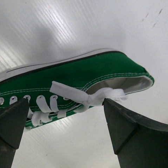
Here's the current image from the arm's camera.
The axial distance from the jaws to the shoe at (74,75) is 36mm.
